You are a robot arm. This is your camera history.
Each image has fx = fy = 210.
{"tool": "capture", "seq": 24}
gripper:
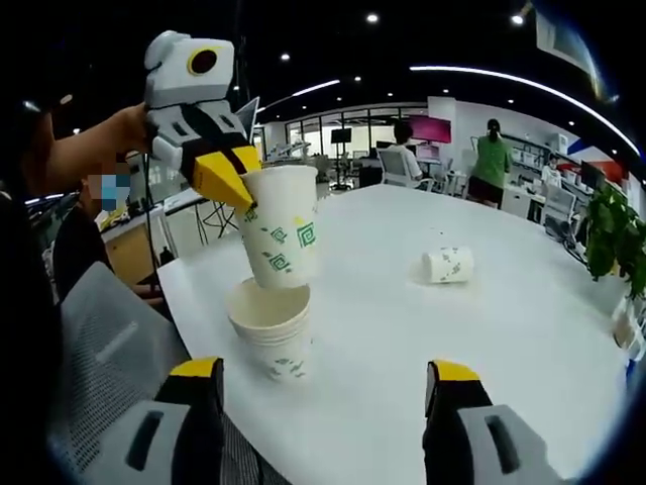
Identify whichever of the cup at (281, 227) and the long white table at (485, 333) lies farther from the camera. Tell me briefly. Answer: Probably the long white table.
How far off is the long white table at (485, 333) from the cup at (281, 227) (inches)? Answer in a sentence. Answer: I'd say 11.6 inches.
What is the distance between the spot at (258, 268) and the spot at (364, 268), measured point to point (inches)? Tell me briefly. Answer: Roughly 10.6 inches in a straight line.
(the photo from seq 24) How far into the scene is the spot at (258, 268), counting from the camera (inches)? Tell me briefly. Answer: Depth: 5.9 inches.
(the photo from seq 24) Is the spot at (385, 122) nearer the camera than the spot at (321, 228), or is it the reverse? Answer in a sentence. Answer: I'd say the spot at (321, 228).
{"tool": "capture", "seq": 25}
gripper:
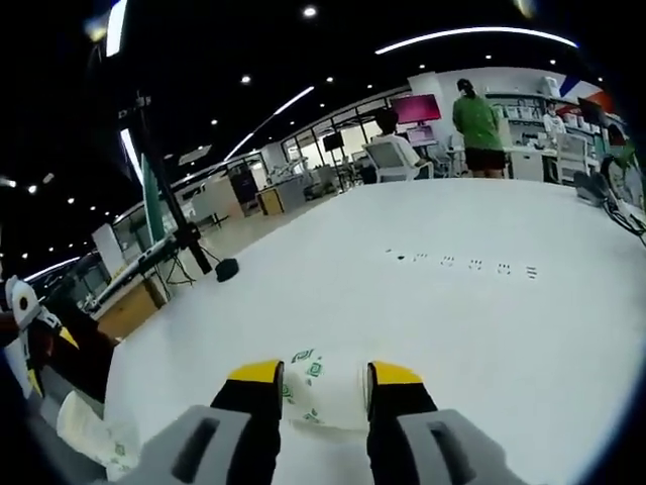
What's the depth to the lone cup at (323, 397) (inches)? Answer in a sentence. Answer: I'd say 3.8 inches.
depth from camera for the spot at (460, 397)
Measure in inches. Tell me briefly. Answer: 4.4 inches from the camera.
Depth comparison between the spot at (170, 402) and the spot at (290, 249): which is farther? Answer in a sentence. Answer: That's the spot at (290, 249).
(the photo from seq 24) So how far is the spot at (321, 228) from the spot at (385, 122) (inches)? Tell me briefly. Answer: Roughly 220.8 inches.
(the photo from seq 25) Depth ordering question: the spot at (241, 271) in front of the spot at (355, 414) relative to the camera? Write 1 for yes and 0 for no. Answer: 0
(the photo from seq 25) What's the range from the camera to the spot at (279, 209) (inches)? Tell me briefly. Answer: Estimated at 193.0 inches.
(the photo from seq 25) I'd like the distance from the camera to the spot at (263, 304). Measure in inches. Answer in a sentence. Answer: It's 12.8 inches away.
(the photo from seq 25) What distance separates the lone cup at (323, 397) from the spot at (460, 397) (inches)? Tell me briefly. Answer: Roughly 4.4 inches in a straight line.
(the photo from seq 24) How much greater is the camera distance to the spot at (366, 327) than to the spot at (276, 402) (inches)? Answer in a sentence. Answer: It's 3.4 inches farther away.
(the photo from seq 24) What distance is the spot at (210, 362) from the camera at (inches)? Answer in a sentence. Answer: That's 3.6 inches.
